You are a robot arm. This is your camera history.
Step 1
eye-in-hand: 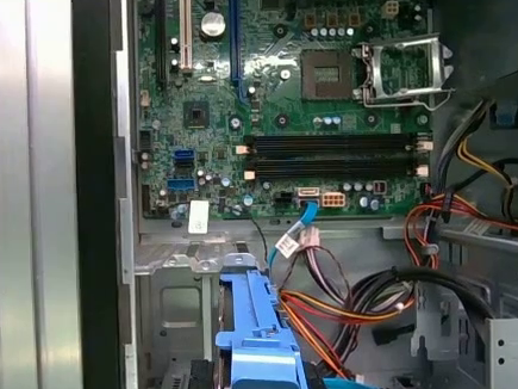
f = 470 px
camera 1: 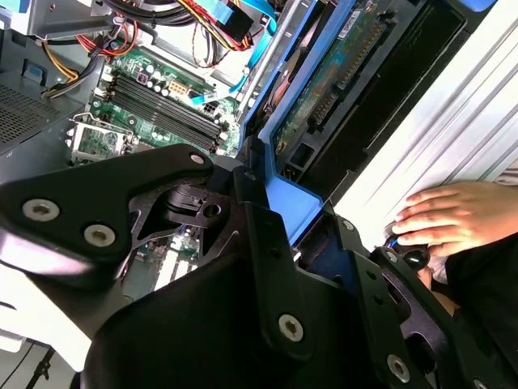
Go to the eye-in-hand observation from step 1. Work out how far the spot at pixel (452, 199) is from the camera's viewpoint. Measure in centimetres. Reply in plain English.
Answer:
Its depth is about 37.1 centimetres.
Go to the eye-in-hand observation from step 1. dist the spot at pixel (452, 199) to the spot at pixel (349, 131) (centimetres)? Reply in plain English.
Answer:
The distance is about 9.7 centimetres.
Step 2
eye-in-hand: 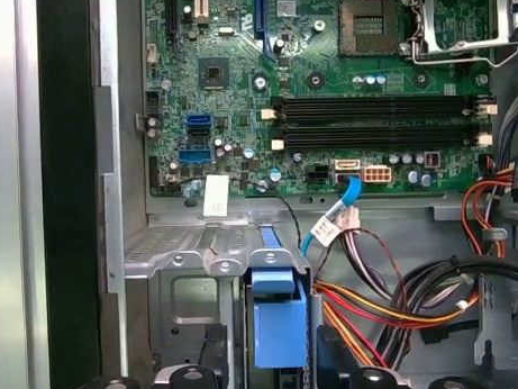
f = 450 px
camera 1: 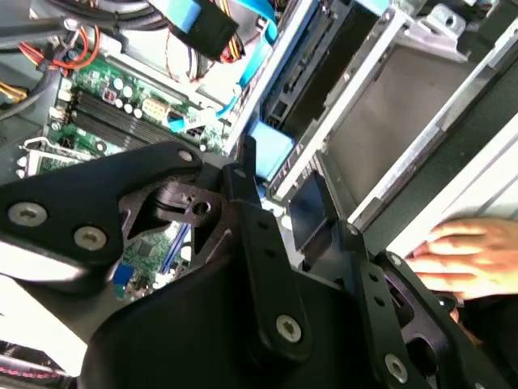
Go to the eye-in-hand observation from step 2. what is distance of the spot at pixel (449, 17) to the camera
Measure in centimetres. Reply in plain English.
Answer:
Maybe 31.0 centimetres.
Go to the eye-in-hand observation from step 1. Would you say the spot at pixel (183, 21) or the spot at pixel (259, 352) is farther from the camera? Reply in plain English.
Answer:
It's the spot at pixel (183, 21).
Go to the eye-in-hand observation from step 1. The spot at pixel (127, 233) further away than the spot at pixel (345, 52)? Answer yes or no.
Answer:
No.
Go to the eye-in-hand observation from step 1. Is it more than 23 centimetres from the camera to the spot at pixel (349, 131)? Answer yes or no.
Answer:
Yes.
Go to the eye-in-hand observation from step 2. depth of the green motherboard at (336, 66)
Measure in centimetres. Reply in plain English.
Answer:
About 31.0 centimetres.
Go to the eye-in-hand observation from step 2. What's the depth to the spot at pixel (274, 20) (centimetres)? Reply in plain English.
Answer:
Its depth is about 30.6 centimetres.
